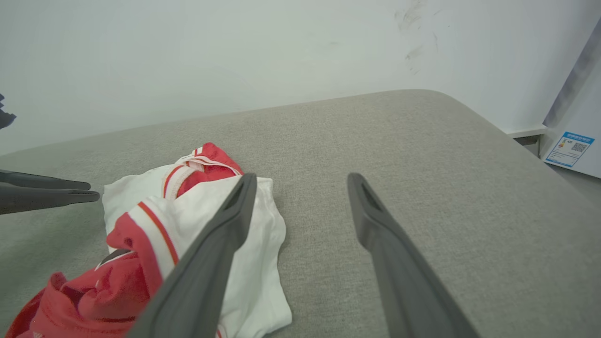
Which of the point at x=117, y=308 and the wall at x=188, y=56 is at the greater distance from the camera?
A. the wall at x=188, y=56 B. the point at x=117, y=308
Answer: A
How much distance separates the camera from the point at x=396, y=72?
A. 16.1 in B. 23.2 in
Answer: B
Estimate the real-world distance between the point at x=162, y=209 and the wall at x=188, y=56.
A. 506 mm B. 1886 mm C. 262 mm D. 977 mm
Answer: A
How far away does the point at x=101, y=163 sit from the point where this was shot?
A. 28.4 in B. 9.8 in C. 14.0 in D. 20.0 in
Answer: C
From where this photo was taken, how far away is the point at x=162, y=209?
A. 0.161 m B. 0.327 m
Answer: A
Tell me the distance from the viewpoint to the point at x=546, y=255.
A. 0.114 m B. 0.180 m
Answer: B
